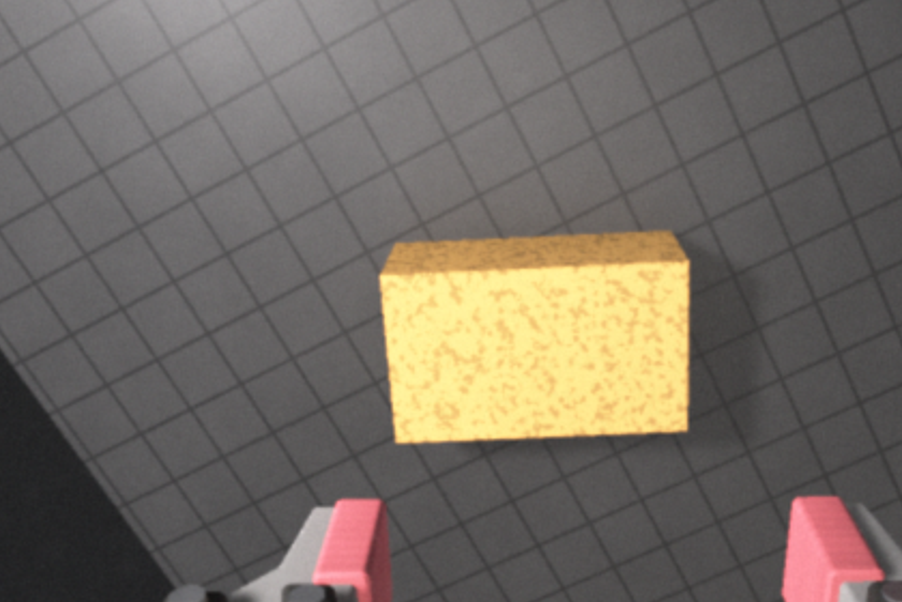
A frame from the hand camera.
jaw alignment to the point at x=84, y=119: Left 0.209 m; up 0.008 m.
the box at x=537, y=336 sideways correction: Left 0.002 m.
end effector lateral offset to the point at x=228, y=5: Left 0.138 m.
the point at x=228, y=5 vert. offset from the tool axis, wrist cam: Up 0.057 m.
the box along-axis offset from the fingertips: 0.261 m.
